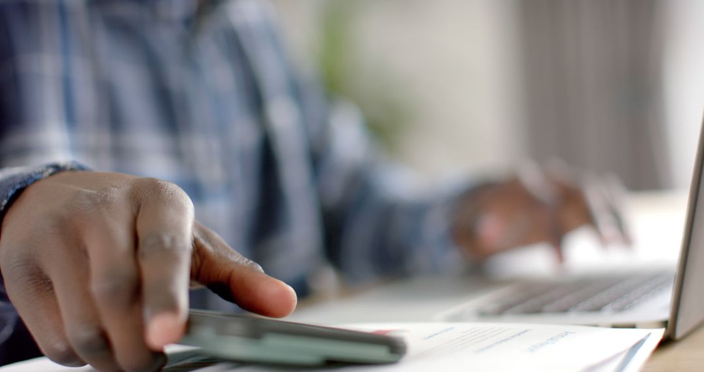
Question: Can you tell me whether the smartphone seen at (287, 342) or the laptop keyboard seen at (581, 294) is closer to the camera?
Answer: the smartphone

